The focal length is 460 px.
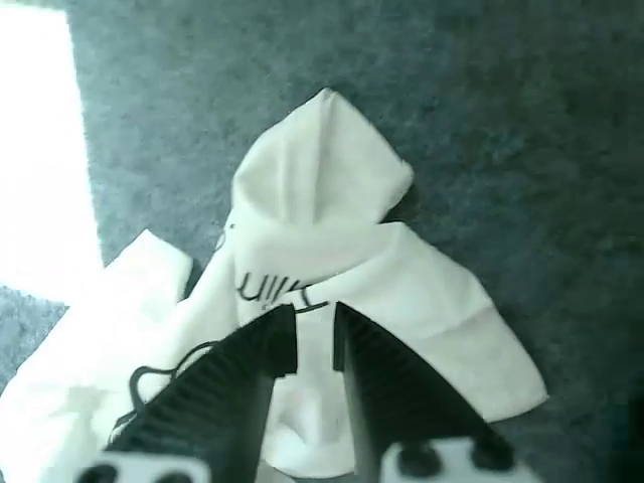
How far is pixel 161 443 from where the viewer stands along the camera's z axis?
0.272 feet

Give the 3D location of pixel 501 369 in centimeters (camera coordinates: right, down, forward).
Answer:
(7.7, 5.4, 18.9)

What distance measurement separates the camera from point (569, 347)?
0.657ft

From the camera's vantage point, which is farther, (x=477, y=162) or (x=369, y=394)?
(x=477, y=162)

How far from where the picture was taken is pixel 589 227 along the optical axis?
0.18m

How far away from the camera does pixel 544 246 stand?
0.19 meters

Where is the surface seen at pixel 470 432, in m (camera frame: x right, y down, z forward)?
(0.029, 0.036, 0.084)

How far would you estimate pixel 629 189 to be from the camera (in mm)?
179

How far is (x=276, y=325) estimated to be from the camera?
0.12 metres

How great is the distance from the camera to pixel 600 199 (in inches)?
7.13

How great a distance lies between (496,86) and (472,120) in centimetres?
1.5

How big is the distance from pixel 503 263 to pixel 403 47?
0.313 ft

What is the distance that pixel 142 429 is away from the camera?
0.09m

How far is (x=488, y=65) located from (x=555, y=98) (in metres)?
0.03

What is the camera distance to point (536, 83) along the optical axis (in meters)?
0.17

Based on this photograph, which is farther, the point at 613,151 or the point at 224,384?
the point at 613,151

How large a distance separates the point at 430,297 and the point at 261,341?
0.302 feet

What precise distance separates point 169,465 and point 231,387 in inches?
0.86

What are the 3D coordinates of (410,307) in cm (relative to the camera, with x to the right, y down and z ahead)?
(3.9, 2.8, 18.4)

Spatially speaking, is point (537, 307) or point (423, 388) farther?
point (537, 307)

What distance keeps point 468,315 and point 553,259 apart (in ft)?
0.14
